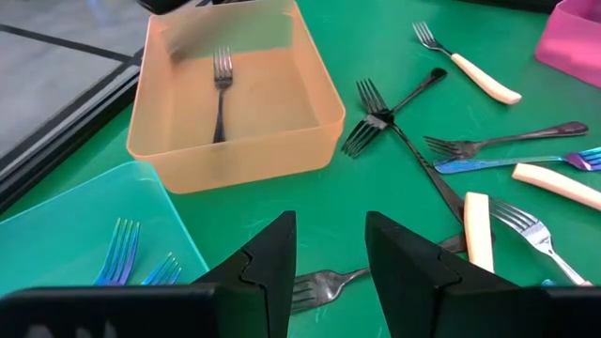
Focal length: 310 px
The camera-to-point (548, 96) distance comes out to 37.9 centimeters.
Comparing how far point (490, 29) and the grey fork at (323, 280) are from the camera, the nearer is the grey fork at (323, 280).
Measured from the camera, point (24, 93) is 171.0 centimeters away.
